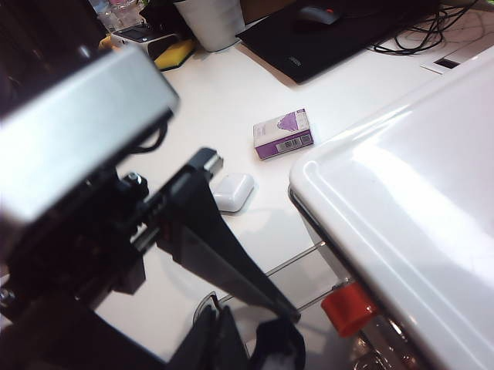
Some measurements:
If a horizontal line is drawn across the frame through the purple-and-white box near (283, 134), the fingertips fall below it.
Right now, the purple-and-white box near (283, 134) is 36.8 cm from the gripper tips.
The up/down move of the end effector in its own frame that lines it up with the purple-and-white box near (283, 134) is 9.8 cm down.
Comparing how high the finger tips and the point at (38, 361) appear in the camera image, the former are higher.
